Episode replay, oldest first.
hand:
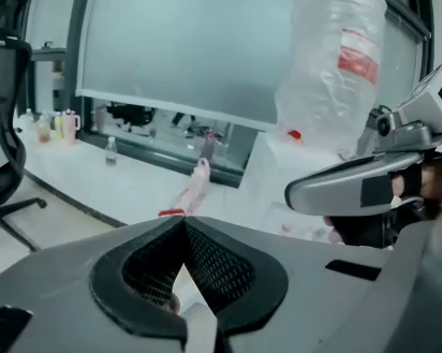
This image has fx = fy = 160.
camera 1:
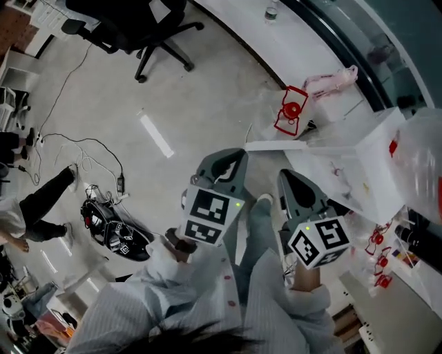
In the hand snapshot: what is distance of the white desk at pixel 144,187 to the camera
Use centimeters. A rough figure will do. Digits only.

85

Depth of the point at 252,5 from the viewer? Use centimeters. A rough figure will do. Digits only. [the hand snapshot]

61

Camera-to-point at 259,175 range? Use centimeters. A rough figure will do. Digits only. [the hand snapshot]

53

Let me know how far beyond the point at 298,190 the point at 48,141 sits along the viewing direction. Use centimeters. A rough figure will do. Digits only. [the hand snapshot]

61

